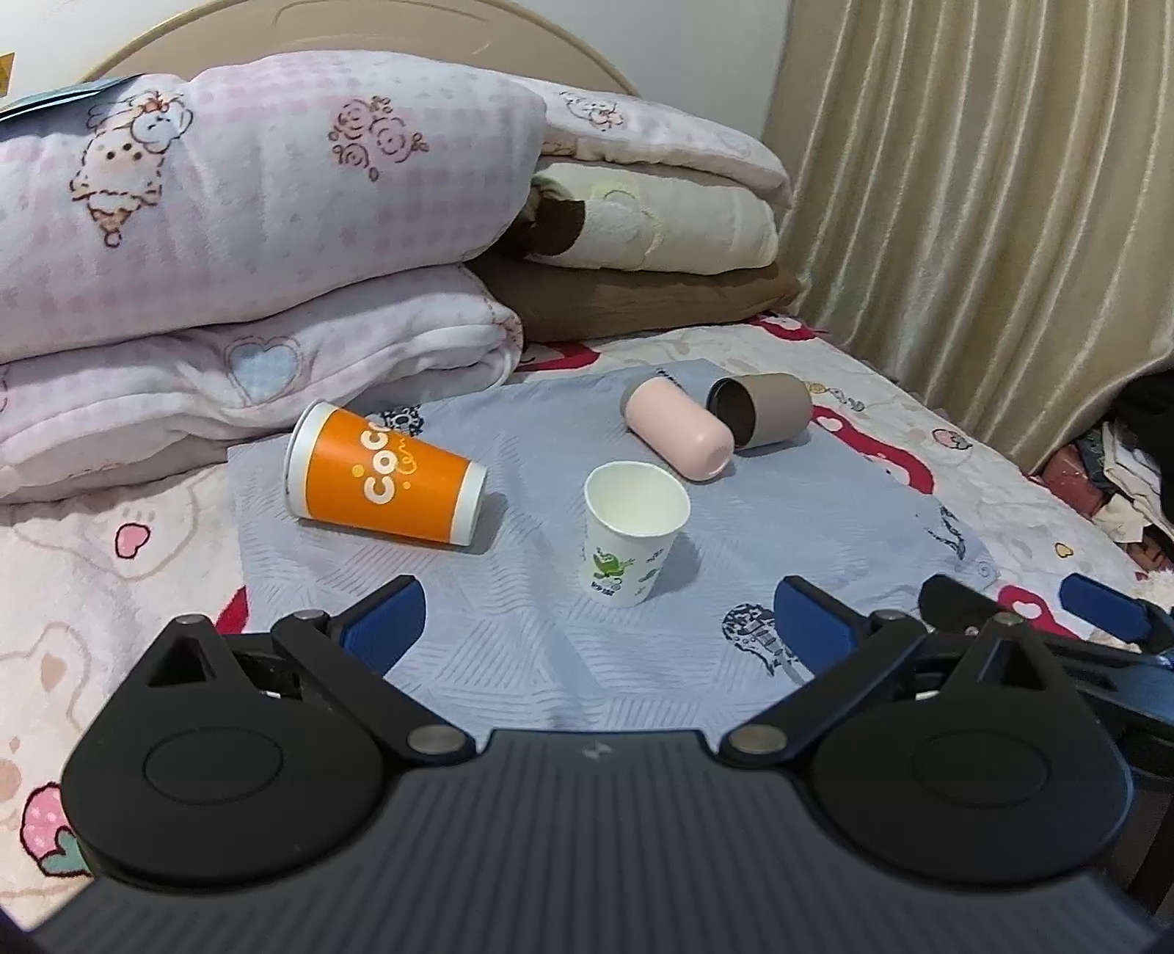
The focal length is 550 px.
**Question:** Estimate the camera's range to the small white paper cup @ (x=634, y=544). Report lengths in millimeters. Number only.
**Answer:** 319

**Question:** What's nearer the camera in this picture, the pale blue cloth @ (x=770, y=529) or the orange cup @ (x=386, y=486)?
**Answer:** orange cup

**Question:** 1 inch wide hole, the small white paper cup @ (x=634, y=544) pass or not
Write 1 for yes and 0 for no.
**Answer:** 0

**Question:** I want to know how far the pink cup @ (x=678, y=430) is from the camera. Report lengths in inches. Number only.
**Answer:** 19.6

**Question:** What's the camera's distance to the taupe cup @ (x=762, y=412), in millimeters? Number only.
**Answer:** 531

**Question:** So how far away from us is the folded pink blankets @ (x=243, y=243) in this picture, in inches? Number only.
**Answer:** 13.2

